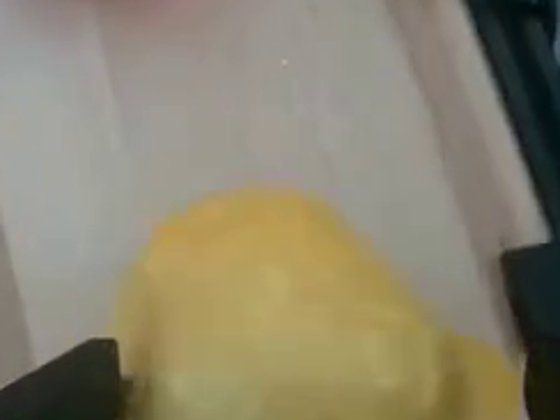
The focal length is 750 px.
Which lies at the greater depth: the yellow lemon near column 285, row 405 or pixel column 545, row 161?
pixel column 545, row 161
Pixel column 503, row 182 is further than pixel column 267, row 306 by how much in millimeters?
84 millimeters
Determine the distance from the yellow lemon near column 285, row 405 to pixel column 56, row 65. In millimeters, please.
114 millimeters
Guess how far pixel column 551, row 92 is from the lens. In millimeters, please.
209 millimeters
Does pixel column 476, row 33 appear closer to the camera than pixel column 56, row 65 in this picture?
no
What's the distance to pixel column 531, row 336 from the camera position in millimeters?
183 millimeters
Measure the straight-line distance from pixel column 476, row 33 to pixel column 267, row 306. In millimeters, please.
132 millimeters
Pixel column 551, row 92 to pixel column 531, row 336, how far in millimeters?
70 millimeters
